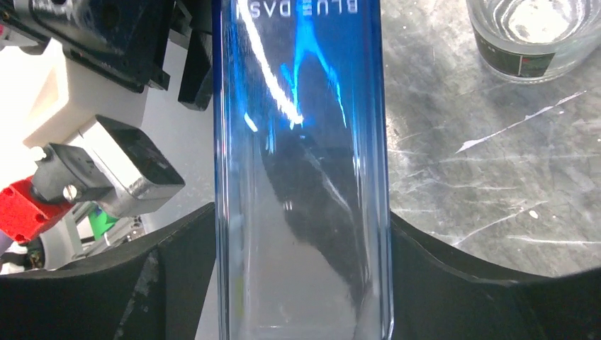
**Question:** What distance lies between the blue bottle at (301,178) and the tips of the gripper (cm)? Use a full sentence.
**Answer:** Measured at the fingertips, my distance to the blue bottle at (301,178) is 4.8 centimeters.

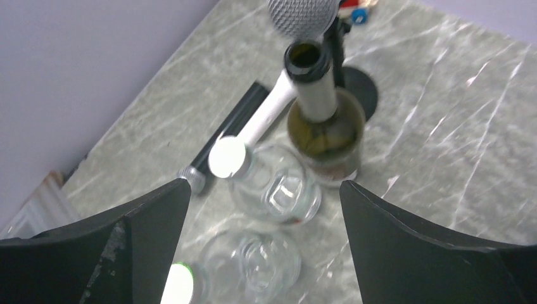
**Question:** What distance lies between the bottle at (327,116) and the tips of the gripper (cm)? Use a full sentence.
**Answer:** Measured at the fingertips, my distance to the bottle at (327,116) is 10.0 centimeters.

